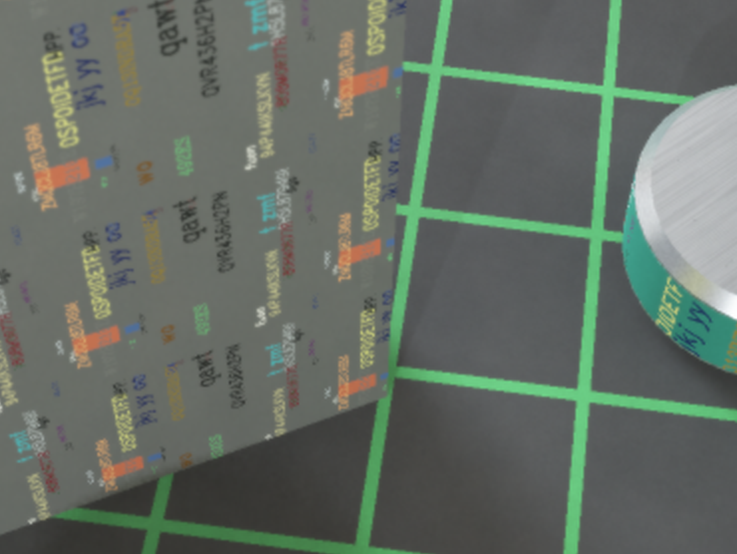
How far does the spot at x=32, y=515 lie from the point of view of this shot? roughly 48.0 cm
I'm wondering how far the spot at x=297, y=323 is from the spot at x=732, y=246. roughly 12.4 cm
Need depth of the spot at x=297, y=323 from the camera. roughly 45.4 cm
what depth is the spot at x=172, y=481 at roughly 49.2 cm
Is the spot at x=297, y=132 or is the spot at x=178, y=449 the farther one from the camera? the spot at x=178, y=449
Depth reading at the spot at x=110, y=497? roughly 48.9 cm
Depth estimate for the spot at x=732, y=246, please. roughly 49.2 cm
